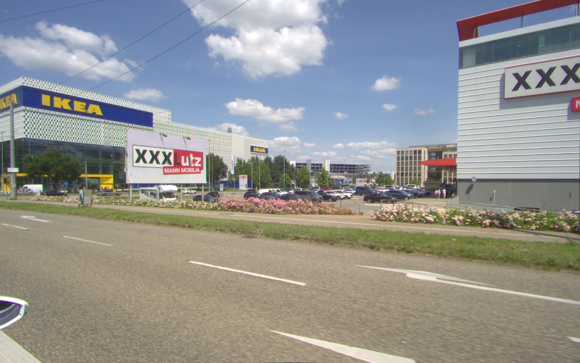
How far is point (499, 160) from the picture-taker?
149ft

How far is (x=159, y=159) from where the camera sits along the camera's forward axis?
26210 mm

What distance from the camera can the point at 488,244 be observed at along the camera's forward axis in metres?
7.16

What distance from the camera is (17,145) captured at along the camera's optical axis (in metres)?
37.5

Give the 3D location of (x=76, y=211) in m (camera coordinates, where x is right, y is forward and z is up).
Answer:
(-12.07, 16.73, -1.33)

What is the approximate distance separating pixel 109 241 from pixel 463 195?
170 ft

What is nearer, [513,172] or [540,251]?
[540,251]

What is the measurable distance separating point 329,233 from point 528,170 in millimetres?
48455

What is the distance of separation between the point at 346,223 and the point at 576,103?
47.9 metres

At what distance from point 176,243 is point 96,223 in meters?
6.63

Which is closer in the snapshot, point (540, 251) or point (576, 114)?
point (540, 251)

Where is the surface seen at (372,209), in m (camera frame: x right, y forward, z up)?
(9.41, 34.11, -2.47)

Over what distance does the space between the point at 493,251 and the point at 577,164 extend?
48.8 m

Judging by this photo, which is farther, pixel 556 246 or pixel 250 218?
pixel 250 218

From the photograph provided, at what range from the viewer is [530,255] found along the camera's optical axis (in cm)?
618

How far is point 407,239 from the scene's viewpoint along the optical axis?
789cm

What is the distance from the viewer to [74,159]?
79.1m

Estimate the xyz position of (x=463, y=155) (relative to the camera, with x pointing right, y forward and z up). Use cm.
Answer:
(2800, 4793, 498)

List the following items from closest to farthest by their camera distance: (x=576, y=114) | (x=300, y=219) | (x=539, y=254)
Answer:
(x=539, y=254), (x=300, y=219), (x=576, y=114)

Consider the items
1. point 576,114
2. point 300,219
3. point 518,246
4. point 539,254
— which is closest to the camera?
point 539,254

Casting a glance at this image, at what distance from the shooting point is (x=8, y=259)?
20.5 feet

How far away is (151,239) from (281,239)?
12.9ft

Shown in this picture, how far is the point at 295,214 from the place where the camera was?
16.2 meters
